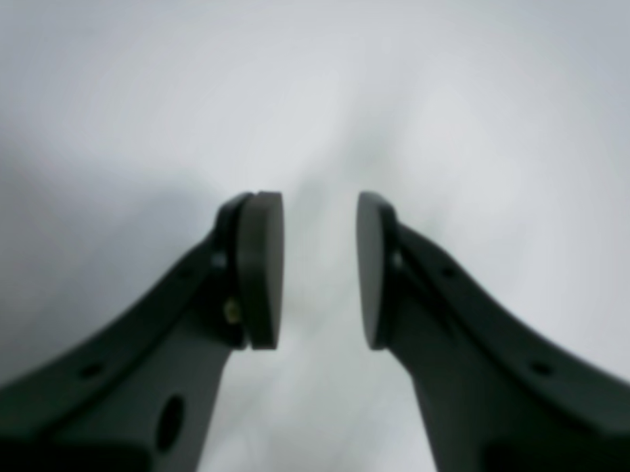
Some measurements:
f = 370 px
depth reading for the spot at pixel (328, 411): 21.3 cm
the spot at pixel (133, 231) depth value: 23.1 cm
the spot at pixel (628, 246) distance from lens: 25.2 cm
